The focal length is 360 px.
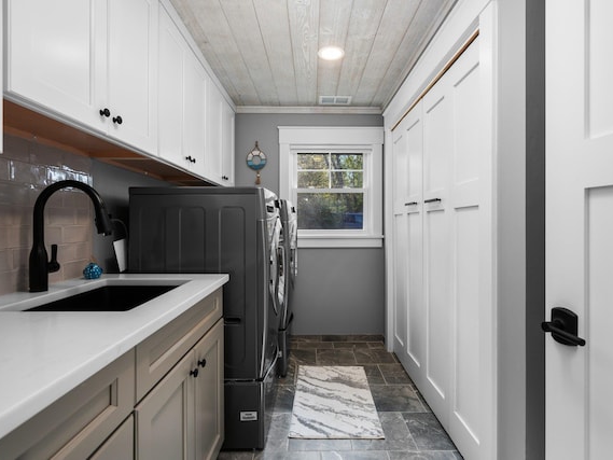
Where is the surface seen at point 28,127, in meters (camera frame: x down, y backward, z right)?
(-0.37, -1.33, -1.00)

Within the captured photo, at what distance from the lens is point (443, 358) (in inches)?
83.3

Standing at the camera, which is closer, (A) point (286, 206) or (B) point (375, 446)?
(B) point (375, 446)

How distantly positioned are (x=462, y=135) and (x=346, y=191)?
205 cm

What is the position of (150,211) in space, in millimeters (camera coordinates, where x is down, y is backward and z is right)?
(-98, -1959, -832)

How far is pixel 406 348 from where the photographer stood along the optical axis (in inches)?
116

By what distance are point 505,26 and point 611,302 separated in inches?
42.7

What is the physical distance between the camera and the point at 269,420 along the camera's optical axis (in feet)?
7.35

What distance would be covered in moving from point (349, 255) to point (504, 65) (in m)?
2.56

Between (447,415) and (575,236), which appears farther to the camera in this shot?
(447,415)

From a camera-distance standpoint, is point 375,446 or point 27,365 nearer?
point 27,365

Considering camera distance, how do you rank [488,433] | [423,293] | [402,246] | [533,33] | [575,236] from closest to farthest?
[575,236], [533,33], [488,433], [423,293], [402,246]

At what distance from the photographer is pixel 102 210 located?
1380 millimetres

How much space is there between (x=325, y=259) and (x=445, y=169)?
6.29ft

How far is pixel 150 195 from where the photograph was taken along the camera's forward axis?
196cm

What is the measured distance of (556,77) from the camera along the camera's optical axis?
985mm

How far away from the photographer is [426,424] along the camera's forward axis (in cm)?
217

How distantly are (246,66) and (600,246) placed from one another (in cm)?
254

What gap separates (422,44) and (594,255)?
75.3 inches

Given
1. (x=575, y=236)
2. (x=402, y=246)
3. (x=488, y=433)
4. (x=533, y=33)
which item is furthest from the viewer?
(x=402, y=246)

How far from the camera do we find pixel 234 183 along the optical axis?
3691 millimetres

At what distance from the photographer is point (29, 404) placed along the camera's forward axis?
0.58 metres

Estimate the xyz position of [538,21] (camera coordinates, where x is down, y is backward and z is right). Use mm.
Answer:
(-705, -1212, 782)
